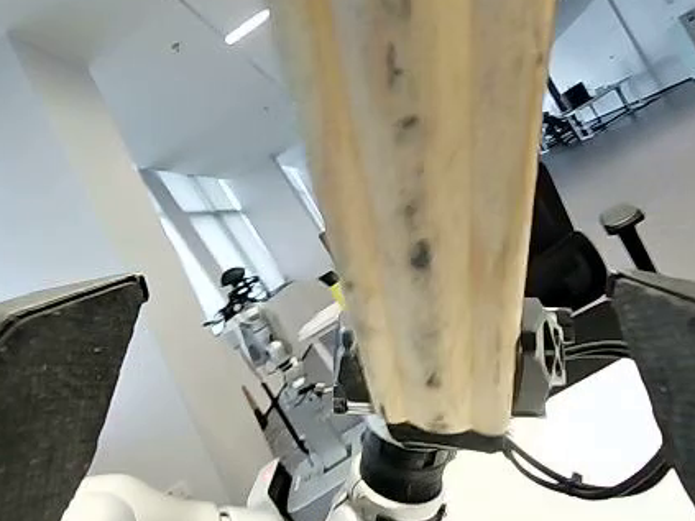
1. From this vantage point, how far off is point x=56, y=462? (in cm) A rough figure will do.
Approximately 7 centimeters.
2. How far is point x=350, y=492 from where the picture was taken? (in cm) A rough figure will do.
The camera is 32 centimeters from point x=350, y=492.
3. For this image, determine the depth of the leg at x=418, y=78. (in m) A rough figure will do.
0.09 meters, roughly.
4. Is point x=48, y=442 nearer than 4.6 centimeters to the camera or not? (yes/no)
no
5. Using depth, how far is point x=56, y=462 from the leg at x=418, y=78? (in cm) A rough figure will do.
Roughly 8 centimeters in a straight line.
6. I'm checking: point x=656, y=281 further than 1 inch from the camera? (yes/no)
yes
